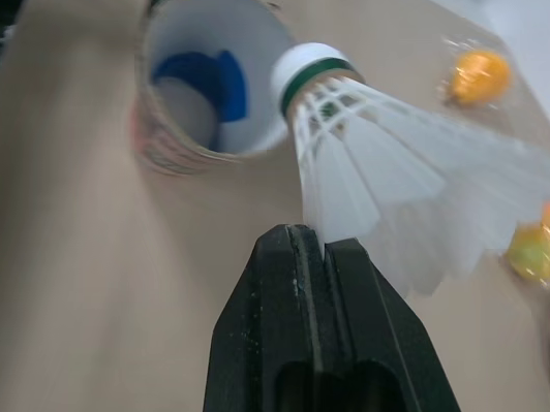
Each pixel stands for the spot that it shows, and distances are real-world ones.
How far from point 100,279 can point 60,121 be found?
10.9 cm

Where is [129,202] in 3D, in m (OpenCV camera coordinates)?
(-0.089, -0.002, 0.247)

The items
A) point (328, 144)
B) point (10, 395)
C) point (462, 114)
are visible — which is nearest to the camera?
point (328, 144)

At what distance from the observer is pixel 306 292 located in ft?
0.218

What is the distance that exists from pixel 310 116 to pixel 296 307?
0.185 feet

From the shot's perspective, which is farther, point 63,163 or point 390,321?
point 63,163

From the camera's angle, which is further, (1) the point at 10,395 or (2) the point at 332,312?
(1) the point at 10,395

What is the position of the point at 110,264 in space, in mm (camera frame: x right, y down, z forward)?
(-91, 32, 223)

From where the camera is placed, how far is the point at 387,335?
61mm

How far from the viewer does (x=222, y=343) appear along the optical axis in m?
0.062

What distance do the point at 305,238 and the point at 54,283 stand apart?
0.580 ft

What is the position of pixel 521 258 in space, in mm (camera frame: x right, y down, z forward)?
(222, 47, 368)

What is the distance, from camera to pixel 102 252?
225 millimetres

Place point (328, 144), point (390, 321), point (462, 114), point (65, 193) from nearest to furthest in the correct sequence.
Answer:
point (390, 321) < point (328, 144) < point (65, 193) < point (462, 114)

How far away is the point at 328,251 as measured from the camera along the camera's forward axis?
0.076 m

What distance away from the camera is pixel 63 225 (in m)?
0.223

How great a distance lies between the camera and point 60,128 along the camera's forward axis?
0.251 m

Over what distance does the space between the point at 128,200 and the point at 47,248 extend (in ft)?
0.175

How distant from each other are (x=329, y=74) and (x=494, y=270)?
0.335 m

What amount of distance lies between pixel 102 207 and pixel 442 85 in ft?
1.493

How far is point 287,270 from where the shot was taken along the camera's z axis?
0.070 metres

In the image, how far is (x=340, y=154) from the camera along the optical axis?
0.319 feet

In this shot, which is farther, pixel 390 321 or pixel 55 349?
pixel 55 349
